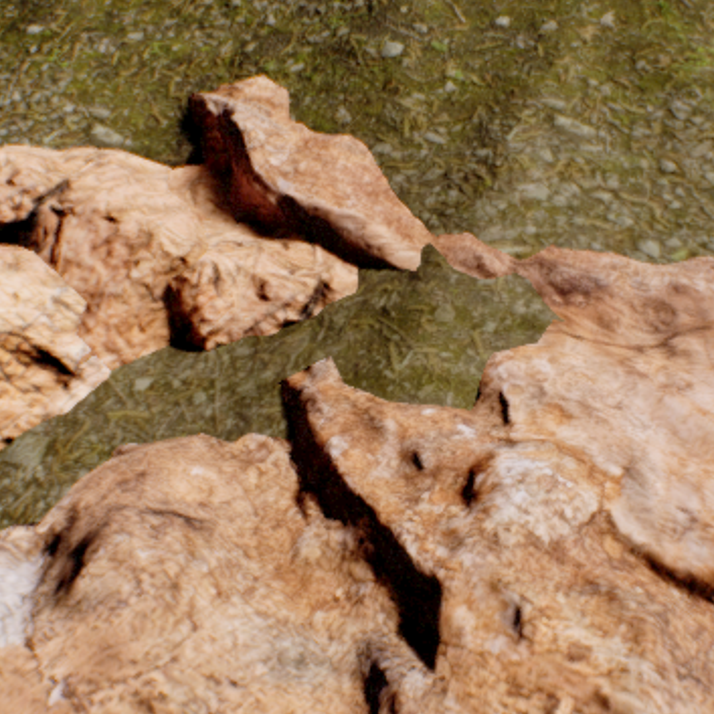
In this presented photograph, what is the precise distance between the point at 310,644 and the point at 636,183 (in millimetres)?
23355

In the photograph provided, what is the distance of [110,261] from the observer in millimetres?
28965

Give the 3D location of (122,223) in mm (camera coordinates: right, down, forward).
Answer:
(-10008, -5833, 29475)

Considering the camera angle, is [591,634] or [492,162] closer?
[591,634]

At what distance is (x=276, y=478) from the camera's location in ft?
74.0

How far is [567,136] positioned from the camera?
1176 inches

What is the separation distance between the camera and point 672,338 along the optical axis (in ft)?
74.7

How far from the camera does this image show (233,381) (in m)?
26.6

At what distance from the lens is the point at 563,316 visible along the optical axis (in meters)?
24.5

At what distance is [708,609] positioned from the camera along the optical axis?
16.0m

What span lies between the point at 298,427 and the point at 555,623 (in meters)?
12.0

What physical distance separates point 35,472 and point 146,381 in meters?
5.14

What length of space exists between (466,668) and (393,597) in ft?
10.5

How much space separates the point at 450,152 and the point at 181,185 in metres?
13.5

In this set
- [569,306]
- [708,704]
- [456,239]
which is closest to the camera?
[708,704]

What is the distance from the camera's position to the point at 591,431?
20143mm

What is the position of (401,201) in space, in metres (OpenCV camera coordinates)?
(2.19, -7.20, 29.74)

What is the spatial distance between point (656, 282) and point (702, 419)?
6651 millimetres

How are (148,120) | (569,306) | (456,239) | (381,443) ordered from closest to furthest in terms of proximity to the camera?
(381,443), (569,306), (456,239), (148,120)

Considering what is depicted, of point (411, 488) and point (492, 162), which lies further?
point (492, 162)

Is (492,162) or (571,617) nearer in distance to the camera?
(571,617)

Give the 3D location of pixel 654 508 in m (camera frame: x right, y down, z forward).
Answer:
(8.58, 4.35, 17.77)

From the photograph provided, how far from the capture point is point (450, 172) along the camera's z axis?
3010cm
